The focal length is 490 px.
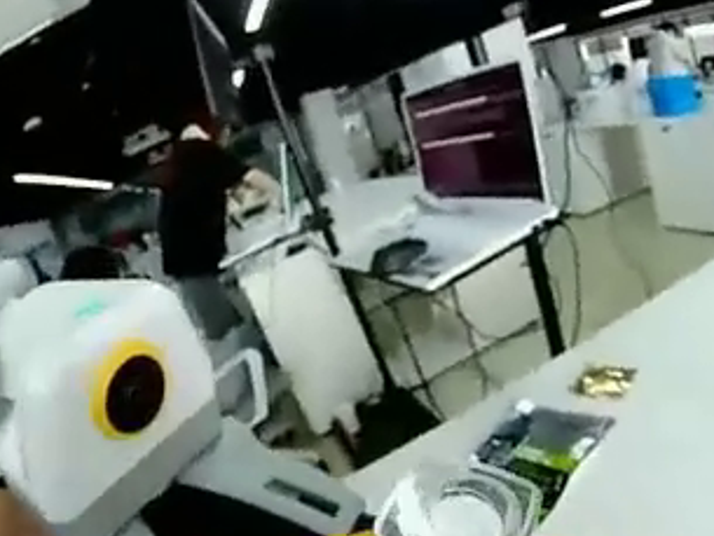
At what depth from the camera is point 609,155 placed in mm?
3435

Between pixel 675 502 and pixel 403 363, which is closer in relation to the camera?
pixel 675 502

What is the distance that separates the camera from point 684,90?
93.36 inches

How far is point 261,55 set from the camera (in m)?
1.445

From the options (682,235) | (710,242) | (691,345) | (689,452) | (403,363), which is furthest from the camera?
(682,235)

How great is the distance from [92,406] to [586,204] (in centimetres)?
391.5

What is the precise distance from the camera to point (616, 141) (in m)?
3.407

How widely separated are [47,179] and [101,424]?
571.8cm

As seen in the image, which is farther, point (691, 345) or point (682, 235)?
point (682, 235)

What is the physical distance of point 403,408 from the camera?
1714 millimetres

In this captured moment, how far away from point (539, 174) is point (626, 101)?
276.3cm

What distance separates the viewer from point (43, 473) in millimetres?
97

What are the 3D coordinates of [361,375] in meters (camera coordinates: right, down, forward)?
(0.014, 0.416, 1.896)

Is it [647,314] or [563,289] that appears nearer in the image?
[647,314]

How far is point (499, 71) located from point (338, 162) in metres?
4.803

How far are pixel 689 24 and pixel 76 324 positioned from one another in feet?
21.729

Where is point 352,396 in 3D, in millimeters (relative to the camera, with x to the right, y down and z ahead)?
(-25, 502, 1903)

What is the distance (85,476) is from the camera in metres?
0.106

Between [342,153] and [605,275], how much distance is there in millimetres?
3538

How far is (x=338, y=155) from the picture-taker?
212.08 inches

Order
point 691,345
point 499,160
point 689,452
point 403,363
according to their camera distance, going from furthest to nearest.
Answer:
point 403,363 > point 499,160 > point 691,345 > point 689,452

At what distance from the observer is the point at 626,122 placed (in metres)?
2.819

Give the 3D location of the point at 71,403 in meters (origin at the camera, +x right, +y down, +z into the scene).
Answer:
(-0.070, 0.030, 0.102)
